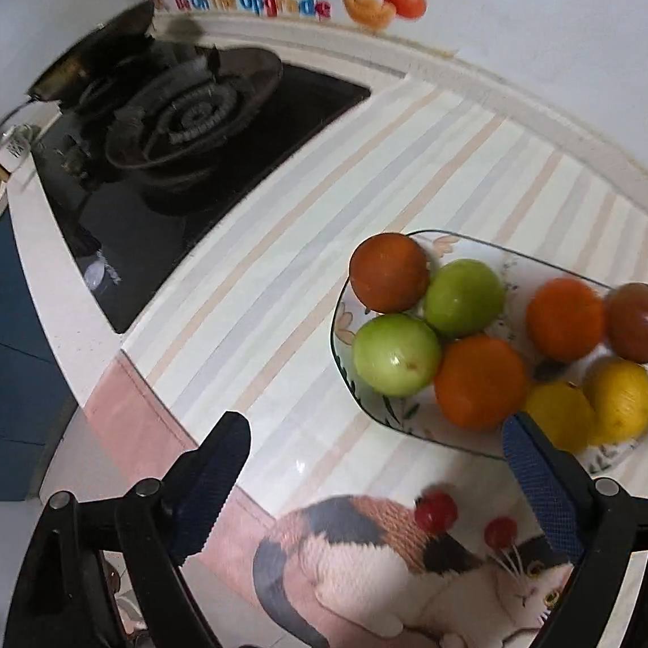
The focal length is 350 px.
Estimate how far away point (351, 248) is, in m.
0.30
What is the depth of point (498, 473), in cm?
23.9
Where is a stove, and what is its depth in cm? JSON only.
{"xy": [168, 140], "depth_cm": 31.4}
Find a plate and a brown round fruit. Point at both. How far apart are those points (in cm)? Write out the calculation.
Plate: at (417, 416), depth ~ 23.8 cm
Brown round fruit: at (389, 268), depth ~ 21.9 cm
Gap across the image ~ 10.4 cm
Depth gap = 23.8 - 21.9 = 1.9 cm
Total distance = sqrt(gap across the image**2 + depth gap**2) = sqrt(10.4**2 + 1.9**2) = 10.6 cm
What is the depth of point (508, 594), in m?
0.20
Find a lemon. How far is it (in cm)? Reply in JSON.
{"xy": [619, 388], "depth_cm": 19.4}
